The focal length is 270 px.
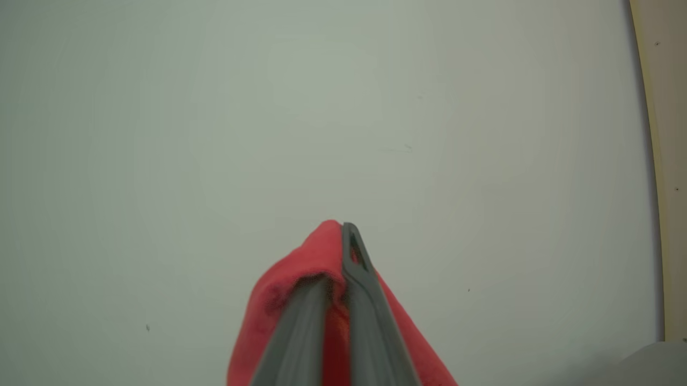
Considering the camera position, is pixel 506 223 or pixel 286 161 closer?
pixel 286 161

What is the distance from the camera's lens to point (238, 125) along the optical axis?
417 mm

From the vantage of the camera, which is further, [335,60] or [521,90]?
[521,90]

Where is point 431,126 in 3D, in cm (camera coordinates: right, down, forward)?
(18.1, -17.7, 53.4)

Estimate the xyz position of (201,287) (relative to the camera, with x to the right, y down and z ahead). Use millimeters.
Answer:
(-198, 104, 365)

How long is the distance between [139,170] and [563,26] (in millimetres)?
940

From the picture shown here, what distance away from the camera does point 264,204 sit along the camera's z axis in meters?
0.401

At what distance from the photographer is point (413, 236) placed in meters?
0.473

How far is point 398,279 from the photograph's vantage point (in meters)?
0.439

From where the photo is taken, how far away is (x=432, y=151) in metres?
0.533

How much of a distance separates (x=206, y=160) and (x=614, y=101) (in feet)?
3.244

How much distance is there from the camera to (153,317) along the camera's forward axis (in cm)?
34.7

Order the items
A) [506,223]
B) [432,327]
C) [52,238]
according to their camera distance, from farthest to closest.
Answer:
1. [506,223]
2. [432,327]
3. [52,238]

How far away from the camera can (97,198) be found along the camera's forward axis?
335mm

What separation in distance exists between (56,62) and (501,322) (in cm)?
81.2

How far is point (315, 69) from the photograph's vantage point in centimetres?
47.6

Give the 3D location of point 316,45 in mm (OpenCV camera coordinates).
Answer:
(-47, -308, 477)

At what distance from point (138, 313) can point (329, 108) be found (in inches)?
17.10

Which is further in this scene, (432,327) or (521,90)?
(521,90)

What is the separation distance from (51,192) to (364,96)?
0.494 m

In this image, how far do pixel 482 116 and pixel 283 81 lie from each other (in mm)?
420

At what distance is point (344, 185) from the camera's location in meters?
0.459

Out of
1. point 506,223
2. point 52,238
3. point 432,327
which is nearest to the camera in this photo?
point 52,238
